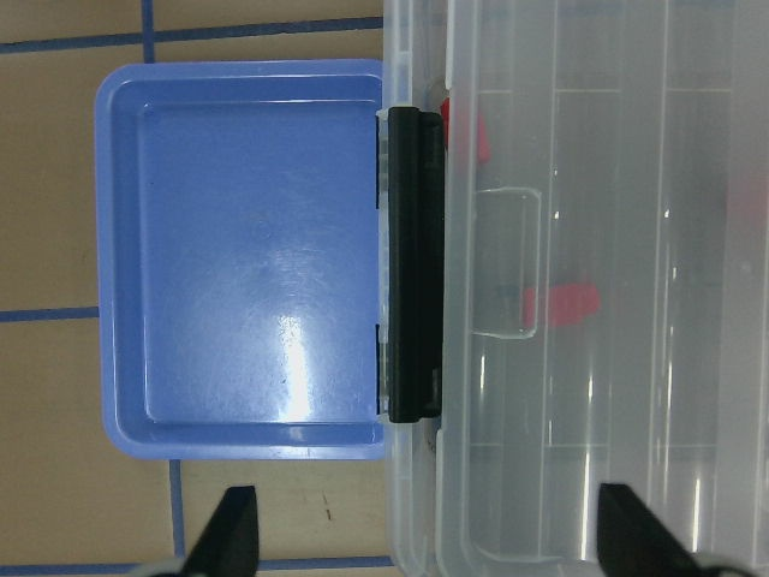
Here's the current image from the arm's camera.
Prompt: How far ahead of your fingertips is the red block at column 562, row 303, counting only the way the gripper faces in mm?
Response: 170 mm

Prompt: Exercise: find the lateral displacement from the fingertips to the red block at column 562, row 303. (Unit: mm)
Response: right by 90 mm

Prompt: Before grasping, in my camera's picture, do I need to go up or down to point straight at the red block at column 562, row 303?
Response: up

